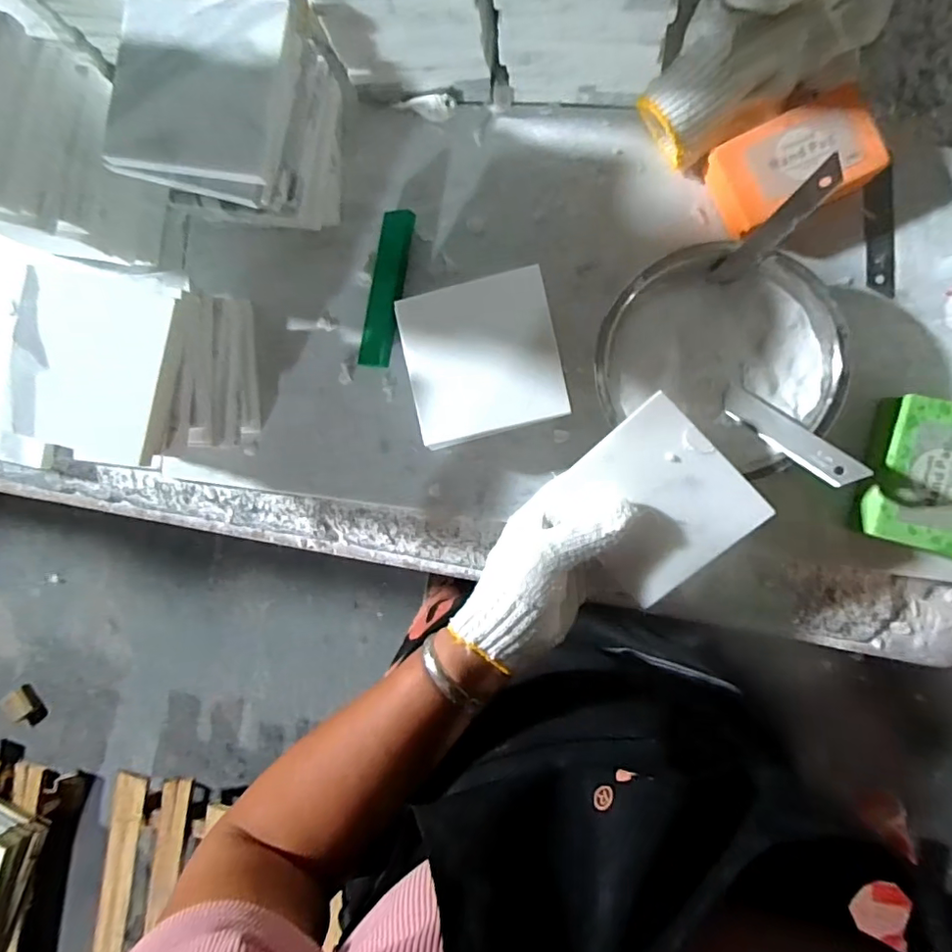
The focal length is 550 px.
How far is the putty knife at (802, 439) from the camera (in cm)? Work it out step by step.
Opposite edges: (724, 395), (858, 482)
Real span across the line of sight: about 10.1 cm
Span in pixels = sqrt((858 - 724)^2 + (482 - 395)^2) = 160 px
Distance from the camera = focal length * real span / span in pixels = 550 * 10.1 / 160 = 34.7 cm
